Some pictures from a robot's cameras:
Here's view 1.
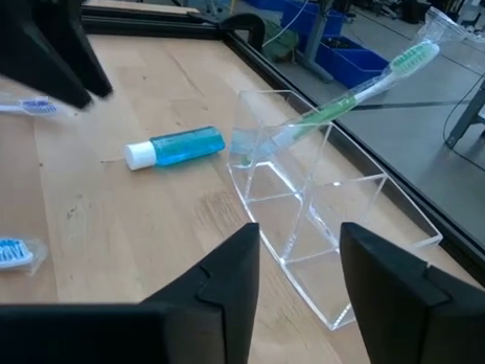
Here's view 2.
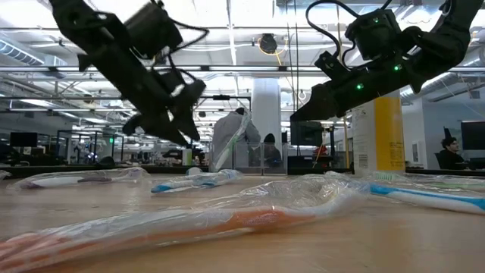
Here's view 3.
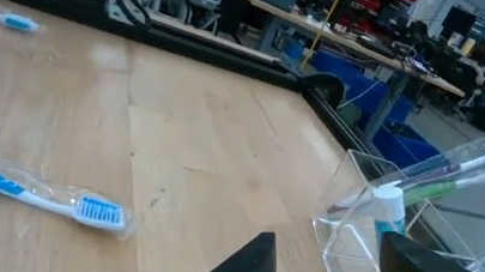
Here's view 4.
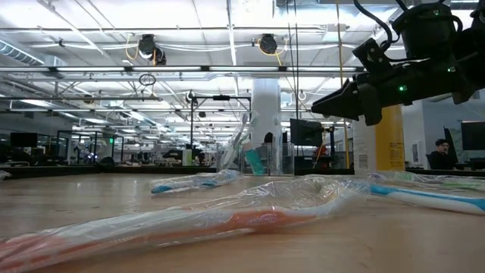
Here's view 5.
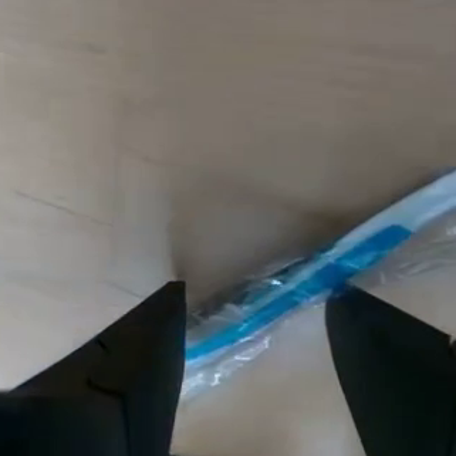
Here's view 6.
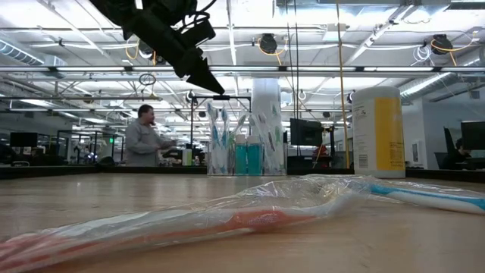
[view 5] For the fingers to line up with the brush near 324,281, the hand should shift 1.5 cm right.
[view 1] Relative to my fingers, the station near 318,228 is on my right.
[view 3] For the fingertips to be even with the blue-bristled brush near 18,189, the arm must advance 13.0 cm.
